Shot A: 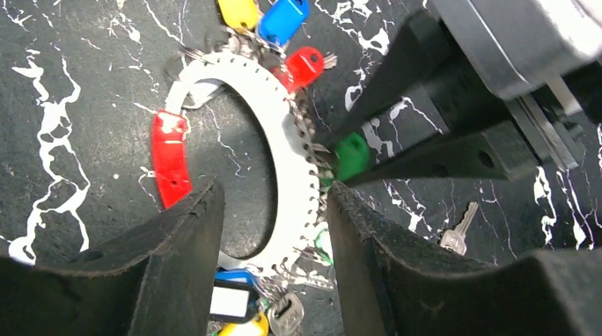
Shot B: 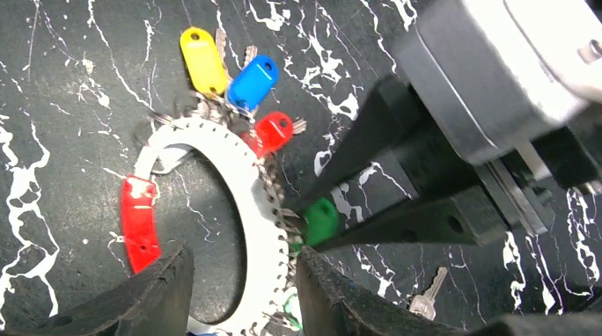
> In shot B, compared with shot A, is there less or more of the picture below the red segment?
less
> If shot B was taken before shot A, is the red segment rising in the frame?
yes
